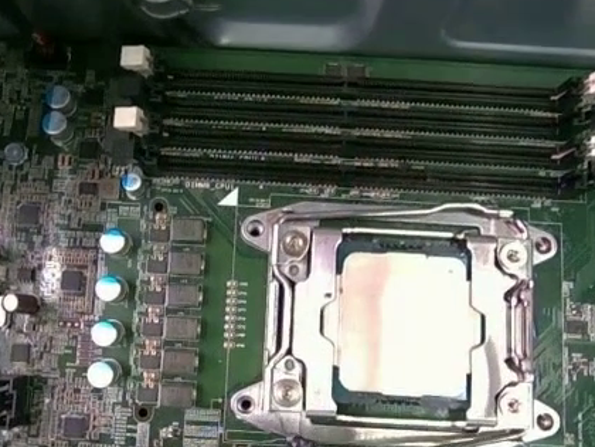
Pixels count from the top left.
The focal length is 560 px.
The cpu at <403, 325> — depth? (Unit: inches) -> Roughly 6.9 in.
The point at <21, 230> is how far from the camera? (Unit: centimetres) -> About 17.9 cm.
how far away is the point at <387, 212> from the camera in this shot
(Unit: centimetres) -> Depth: 18.6 cm.
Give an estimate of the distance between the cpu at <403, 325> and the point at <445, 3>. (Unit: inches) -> 3.8 in
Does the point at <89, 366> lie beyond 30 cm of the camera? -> nope
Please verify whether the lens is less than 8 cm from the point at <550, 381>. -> nope
